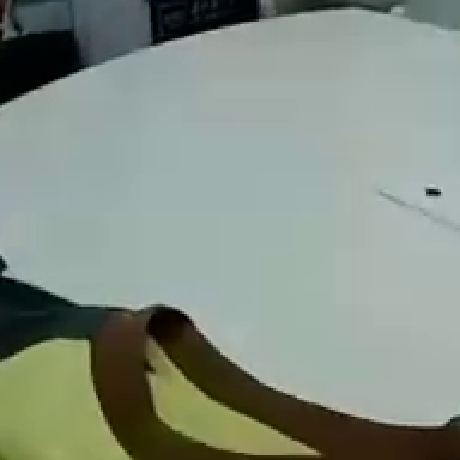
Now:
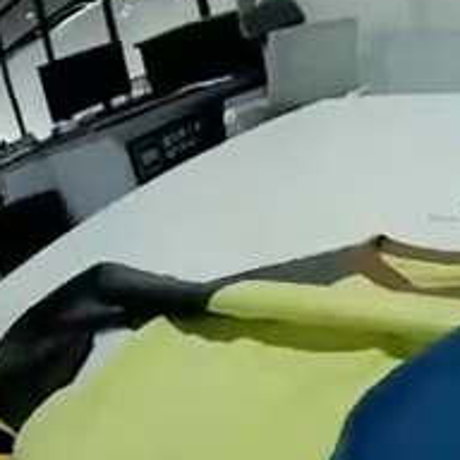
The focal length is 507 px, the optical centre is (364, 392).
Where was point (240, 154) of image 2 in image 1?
[227, 49]
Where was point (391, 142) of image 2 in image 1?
[391, 79]
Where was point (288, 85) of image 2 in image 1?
out of view
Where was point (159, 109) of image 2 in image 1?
out of view
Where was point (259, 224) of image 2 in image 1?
[186, 148]
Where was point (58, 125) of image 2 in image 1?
out of view
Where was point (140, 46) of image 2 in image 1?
out of view
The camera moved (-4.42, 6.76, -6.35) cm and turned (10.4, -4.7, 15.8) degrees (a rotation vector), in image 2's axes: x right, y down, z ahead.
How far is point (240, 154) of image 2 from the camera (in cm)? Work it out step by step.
In image 1: (227, 49)
Lens distortion: too large to triangulate
Depth by eye: about 63.5 cm
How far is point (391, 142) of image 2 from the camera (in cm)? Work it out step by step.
In image 1: (391, 79)
Lens distortion: too large to triangulate
Depth by eye: about 56.5 cm
